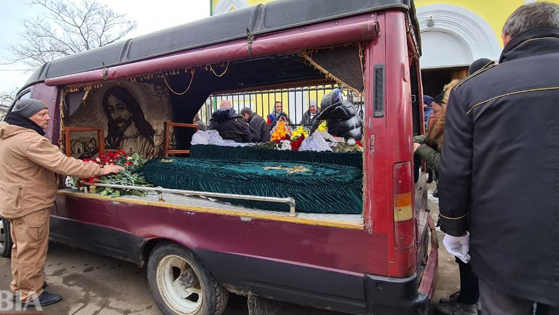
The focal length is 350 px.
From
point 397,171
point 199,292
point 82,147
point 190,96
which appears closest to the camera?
point 397,171

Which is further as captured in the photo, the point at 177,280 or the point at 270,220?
the point at 177,280

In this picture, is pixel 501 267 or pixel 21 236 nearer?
pixel 501 267

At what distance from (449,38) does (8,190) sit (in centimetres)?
953

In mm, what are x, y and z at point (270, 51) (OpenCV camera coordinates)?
(-69, -742, 2405)

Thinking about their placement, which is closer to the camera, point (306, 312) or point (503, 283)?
point (503, 283)

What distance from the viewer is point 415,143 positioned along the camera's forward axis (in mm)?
3027

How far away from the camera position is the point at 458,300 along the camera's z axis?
10.6 ft

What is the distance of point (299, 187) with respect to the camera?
108 inches

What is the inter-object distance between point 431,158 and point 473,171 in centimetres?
86

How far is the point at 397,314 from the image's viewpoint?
2.22 meters

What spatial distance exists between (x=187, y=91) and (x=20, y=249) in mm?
3405

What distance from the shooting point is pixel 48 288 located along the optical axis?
11.9 ft

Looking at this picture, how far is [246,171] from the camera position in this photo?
340 cm

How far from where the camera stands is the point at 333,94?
531 centimetres

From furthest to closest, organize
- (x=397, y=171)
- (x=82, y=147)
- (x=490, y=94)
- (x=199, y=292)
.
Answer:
(x=82, y=147) > (x=199, y=292) > (x=397, y=171) > (x=490, y=94)

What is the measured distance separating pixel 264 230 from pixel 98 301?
2171 millimetres

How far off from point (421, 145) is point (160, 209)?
2.20 meters

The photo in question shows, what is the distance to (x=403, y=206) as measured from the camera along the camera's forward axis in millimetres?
2187

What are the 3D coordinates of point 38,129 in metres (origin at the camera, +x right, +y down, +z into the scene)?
(-2.34, -0.27, 3.14)

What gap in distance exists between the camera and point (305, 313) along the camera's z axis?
3.22m

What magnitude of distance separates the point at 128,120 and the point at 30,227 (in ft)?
7.59

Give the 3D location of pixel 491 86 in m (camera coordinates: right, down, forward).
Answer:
(1.01, -0.34, 1.75)
